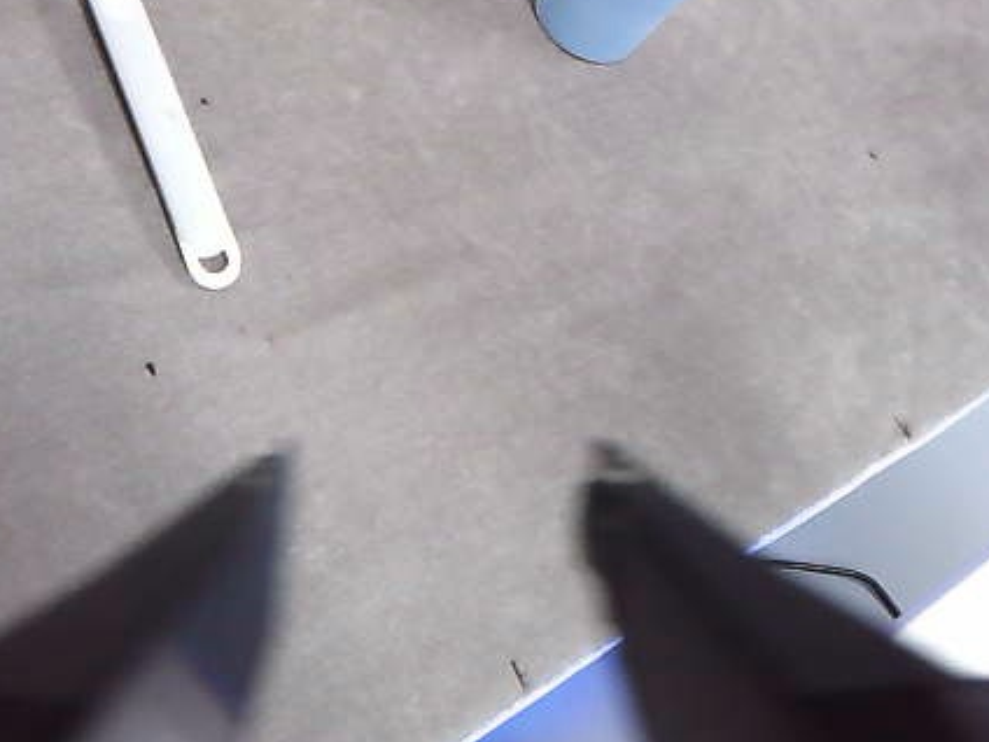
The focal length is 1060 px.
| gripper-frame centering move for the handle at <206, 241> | 8.4cm left; 5.3cm down |
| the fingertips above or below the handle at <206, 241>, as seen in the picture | below |
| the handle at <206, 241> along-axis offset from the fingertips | 25.2cm |
